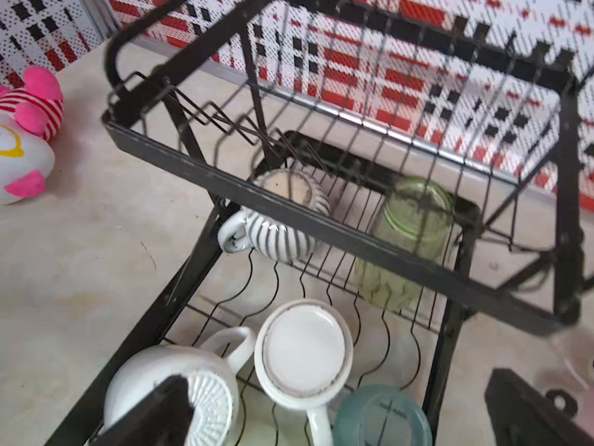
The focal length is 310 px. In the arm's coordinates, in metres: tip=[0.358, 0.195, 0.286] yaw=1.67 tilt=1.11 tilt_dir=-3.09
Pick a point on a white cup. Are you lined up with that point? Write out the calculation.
White cup: at (304, 338)
Where the gripper would land if lowered straight down: (316, 444)
Gap right in the picture ≈ -0.015 m
Gap up in the picture ≈ 0.068 m
Picture right, in the arm's axes = (cos(yaw), sin(yaw)) = (cos(1.67), sin(1.67)) = (-0.099, 0.995)
Picture up, in the arm's axes = (-sin(yaw), cos(yaw)) = (-0.995, -0.099)
Move = gap right × picture right + gap up × picture up = -0.015 × (-0.099, 0.995) + 0.068 × (-0.995, -0.099) = (-0.066, -0.022) m
Target = tip + move = (0.358, 0.195) + (-0.066, -0.022) = (0.292, 0.173) m
Length of the move = √((-0.066)² + (-0.022)²) = 0.070 m
Lined up (within 0.02 m)? 0.070 ≥ 0.02, so no
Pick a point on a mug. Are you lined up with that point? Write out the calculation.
Mug: at (285, 244)
Where the gripper would land if lowered straight down: (316, 444)
Gap right in the picture ≈ -0.042 m
Gap up in the picture ≈ 0.170 m
Picture right, in the arm's axes = (cos(yaw), sin(yaw)) = (cos(1.67), sin(1.67)) = (-0.099, 0.995)
Picture up, in the arm's axes = (-sin(yaw), cos(yaw)) = (-0.995, -0.099)
Move = gap right × picture right + gap up × picture up = -0.042 × (-0.099, 0.995) + 0.170 × (-0.995, -0.099) = (-0.165, -0.059) m
Target = tip + move = (0.358, 0.195) + (-0.165, -0.059) = (0.193, 0.136) m
Length of the move = √((-0.165)² + (-0.059)²) = 0.175 m
Lined up (within 0.02 m)? 0.175 ≥ 0.02, so no
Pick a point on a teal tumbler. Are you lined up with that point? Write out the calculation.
Teal tumbler: at (381, 427)
Where the gripper would land if lowered straight down: (316, 444)
Gap right in the picture ≈ 0.044 m
Gap up in the picture ≈ 0.008 m
Picture right, in the arm's axes = (cos(yaw), sin(yaw)) = (cos(1.67), sin(1.67)) = (-0.099, 0.995)
Picture up, in the arm's axes = (-sin(yaw), cos(yaw)) = (-0.995, -0.099)
Move = gap right × picture right + gap up × picture up = 0.044 × (-0.099, 0.995) + 0.008 × (-0.995, -0.099) = (-0.012, 0.043) m
Target = tip + move = (0.358, 0.195) + (-0.012, 0.043) = (0.346, 0.238) m
Length of the move = √((-0.012)² + 0.043²) = 0.045 m
Lined up (within 0.02 m)? 0.045 ≥ 0.02, so no
